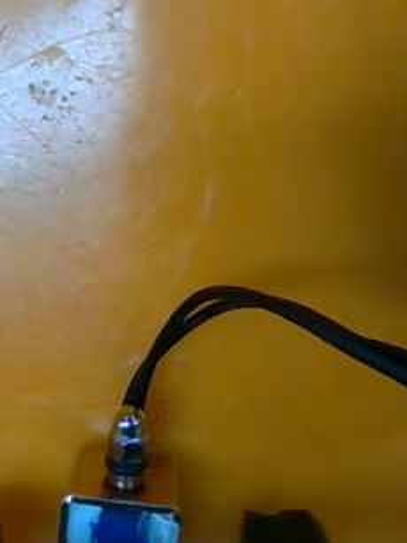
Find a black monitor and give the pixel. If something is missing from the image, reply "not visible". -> not visible
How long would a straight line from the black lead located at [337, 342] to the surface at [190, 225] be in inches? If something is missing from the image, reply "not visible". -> 1.1 inches.
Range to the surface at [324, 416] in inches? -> 4.2 inches.
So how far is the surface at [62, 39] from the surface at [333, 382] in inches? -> 2.5 inches.
